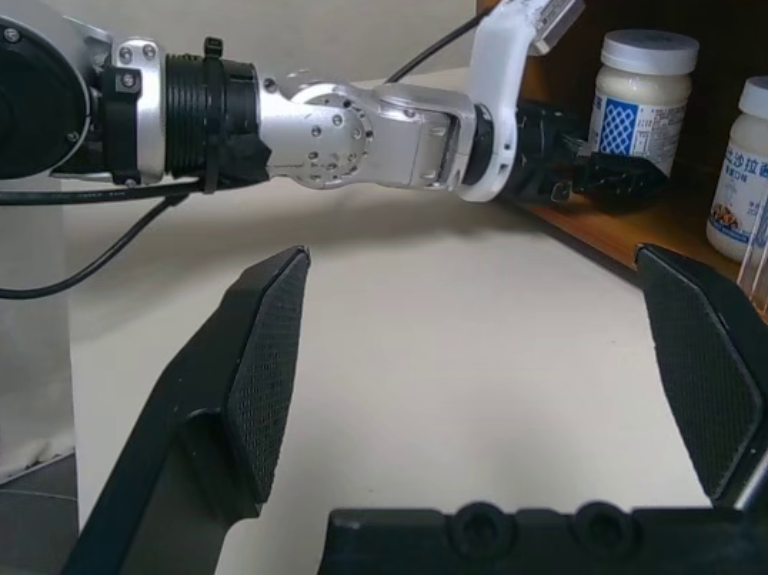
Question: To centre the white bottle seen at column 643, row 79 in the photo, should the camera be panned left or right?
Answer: right

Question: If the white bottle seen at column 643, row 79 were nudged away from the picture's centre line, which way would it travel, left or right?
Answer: right

